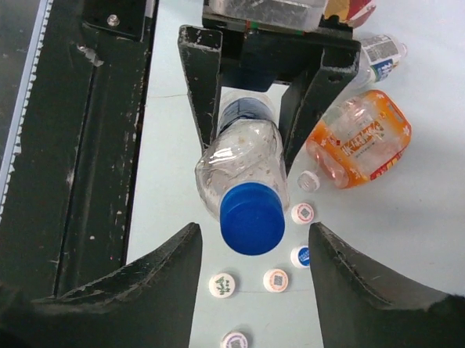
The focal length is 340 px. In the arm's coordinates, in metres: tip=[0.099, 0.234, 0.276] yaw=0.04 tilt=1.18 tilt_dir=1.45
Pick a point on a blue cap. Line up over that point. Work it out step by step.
Blue cap: at (251, 206)
Spot straight below the gripper: (254, 228)
Error right in the image ~ -0.003 m
Error up in the image ~ 0.008 m
Image right, in the arm's axes = (cos(yaw), sin(yaw)) = (cos(0.04), sin(0.04)) = (0.999, 0.040)
Image up, in the arm's axes = (-sin(yaw), cos(yaw)) = (-0.040, 0.999)
Move = error right * image right + error up * image up = -0.003 * (0.999, 0.040) + 0.008 * (-0.040, 0.999) = (-0.003, 0.008) m
Goal = tip + move = (0.099, 0.234) + (-0.003, 0.008) = (0.096, 0.242) m
Distance to move = sqrt((-0.003)**2 + 0.008**2) = 0.009 m
Lined up to begin with (within 0.02 m)? 0.009 < 0.02, so yes
